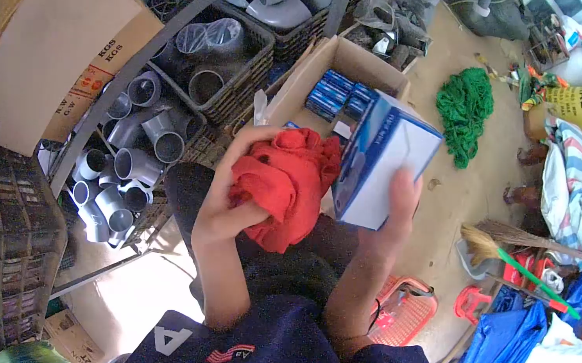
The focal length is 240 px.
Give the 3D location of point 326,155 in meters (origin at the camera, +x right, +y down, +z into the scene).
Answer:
(0.031, -0.023, 0.209)

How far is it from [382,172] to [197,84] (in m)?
0.722

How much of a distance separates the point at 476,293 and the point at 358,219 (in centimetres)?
149.2

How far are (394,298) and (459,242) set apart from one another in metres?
0.489

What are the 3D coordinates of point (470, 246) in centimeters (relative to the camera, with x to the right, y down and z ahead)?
(104.0, 36.9, 106.3)

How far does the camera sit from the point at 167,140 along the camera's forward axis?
0.665m

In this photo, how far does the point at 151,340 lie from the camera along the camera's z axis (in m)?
0.226

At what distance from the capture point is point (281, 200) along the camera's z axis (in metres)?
0.181

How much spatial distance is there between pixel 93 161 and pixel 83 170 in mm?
158

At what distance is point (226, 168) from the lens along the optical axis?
20.2 cm

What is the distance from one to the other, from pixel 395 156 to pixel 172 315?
0.370 m

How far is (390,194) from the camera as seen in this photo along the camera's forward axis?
168 millimetres

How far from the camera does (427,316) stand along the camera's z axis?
0.859 m

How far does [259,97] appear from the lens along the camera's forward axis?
72.0 cm

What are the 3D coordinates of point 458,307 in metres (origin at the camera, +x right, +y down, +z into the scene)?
(1.010, 0.740, 1.029)

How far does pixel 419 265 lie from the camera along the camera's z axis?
1084mm

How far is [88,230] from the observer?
24.19 inches
